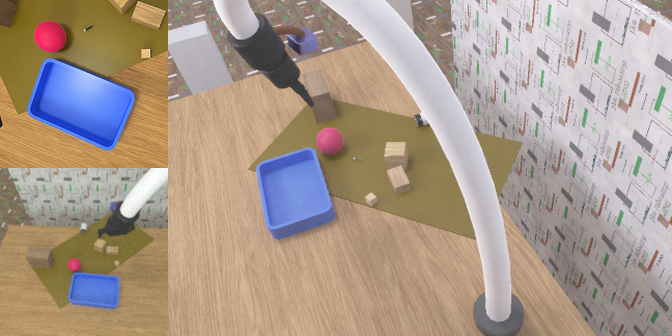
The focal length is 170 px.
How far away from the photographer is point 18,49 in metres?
0.453

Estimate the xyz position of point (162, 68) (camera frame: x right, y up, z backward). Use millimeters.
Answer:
(177, 36, -371)

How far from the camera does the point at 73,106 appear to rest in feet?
1.403

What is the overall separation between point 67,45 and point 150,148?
315 mm

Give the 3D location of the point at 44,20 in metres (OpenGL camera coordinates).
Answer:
(-0.092, 0.152, -0.429)

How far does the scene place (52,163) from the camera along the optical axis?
0.463 metres

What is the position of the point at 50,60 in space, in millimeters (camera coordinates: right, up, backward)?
(-72, 53, -395)

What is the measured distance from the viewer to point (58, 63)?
391 millimetres

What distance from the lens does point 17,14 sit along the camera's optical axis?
0.446 meters

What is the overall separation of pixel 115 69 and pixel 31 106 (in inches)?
8.41

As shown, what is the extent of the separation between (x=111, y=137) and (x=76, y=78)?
0.163m

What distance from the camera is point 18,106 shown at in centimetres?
46.9

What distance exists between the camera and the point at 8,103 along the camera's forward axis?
0.479 meters

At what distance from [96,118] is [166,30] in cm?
25.7

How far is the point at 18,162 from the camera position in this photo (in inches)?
19.19

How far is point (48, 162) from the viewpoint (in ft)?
1.527
